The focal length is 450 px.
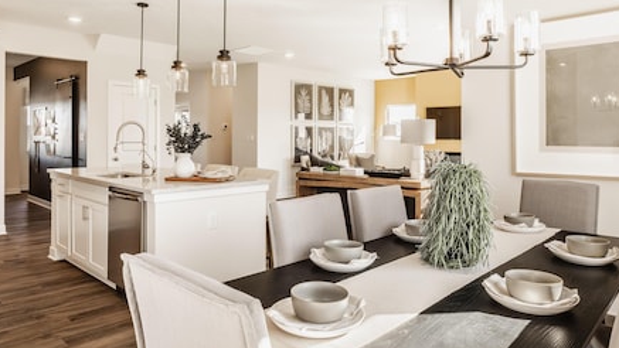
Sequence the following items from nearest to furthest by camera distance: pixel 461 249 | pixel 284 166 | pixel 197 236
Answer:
1. pixel 461 249
2. pixel 197 236
3. pixel 284 166

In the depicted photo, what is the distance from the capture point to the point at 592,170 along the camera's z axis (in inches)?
122

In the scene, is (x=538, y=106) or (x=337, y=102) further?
(x=337, y=102)

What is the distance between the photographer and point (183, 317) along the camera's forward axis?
951 millimetres

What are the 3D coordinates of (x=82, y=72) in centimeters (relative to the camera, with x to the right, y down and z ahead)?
(-327, -146, 654)

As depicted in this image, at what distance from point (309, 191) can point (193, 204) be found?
9.63 ft

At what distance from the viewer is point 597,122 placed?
3061mm

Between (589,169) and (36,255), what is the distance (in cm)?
499

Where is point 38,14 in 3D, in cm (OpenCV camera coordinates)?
(-315, -186, 528)

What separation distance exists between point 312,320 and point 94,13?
5281 mm

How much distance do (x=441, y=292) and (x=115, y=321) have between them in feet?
7.66

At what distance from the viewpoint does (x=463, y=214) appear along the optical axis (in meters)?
1.66

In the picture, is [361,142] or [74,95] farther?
[361,142]

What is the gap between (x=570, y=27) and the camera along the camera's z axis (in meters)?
3.14

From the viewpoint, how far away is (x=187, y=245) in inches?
122

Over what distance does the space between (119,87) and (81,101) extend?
0.58 m

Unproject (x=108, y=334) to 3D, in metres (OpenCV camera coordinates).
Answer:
(-1.22, 0.98, 2.75)

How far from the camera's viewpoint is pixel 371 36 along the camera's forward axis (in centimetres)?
643

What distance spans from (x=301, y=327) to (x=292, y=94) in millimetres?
8192

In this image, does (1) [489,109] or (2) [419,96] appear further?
(2) [419,96]

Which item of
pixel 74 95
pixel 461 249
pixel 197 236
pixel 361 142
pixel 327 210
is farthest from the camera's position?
pixel 361 142

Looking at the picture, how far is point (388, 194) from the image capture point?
8.43ft

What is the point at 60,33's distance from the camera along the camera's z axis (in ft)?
19.9
